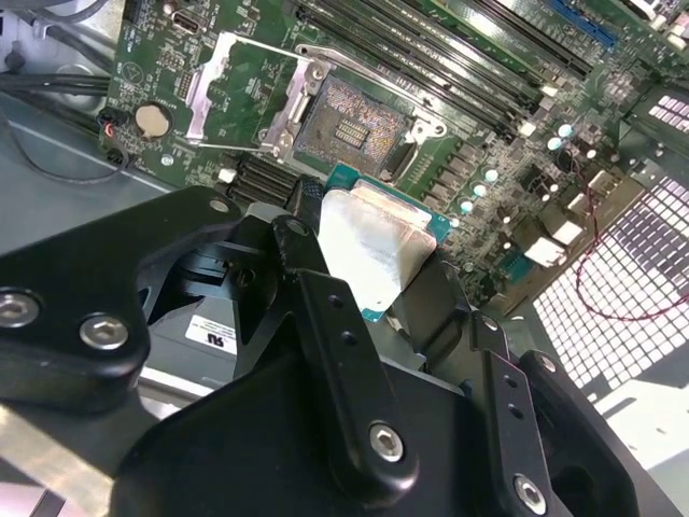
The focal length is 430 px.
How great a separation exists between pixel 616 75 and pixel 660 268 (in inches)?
4.48

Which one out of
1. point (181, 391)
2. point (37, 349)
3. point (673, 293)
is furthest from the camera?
point (673, 293)

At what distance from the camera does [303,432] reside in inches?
2.59

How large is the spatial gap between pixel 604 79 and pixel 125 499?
0.296 meters

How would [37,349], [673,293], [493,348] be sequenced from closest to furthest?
[37,349] → [493,348] → [673,293]

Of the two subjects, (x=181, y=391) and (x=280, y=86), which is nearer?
(x=181, y=391)

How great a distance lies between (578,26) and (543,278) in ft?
0.512

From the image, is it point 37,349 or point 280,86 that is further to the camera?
point 280,86

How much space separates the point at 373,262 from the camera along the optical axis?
0.483ft

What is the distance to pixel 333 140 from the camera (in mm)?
269

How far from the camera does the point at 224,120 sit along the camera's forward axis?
0.266 m

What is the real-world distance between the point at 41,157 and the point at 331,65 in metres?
0.181

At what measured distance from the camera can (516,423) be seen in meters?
0.081

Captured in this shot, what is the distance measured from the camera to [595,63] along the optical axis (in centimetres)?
24.1

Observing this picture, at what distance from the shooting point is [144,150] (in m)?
0.279

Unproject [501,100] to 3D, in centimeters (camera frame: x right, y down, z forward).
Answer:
(9.4, -9.2, 25.2)

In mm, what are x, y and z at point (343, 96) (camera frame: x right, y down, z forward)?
(1, -95, 253)

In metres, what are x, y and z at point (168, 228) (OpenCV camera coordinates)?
(-0.036, -0.006, 0.087)

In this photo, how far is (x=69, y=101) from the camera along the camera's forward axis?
0.907 feet

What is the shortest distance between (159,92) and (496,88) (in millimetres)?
201

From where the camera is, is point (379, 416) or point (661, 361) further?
point (661, 361)

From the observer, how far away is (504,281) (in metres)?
0.327

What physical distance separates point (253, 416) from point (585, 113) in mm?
275
